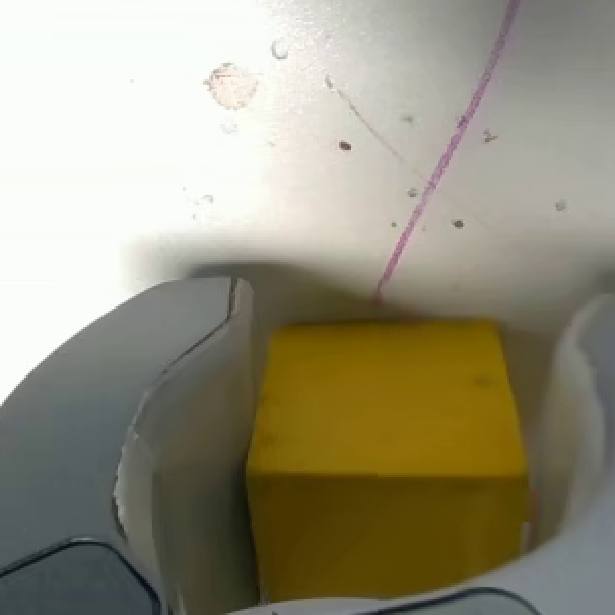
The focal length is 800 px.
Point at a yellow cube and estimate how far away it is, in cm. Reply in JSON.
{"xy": [384, 459], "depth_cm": 11.4}
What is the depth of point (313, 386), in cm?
12.9
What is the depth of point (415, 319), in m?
0.14
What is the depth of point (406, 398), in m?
0.12
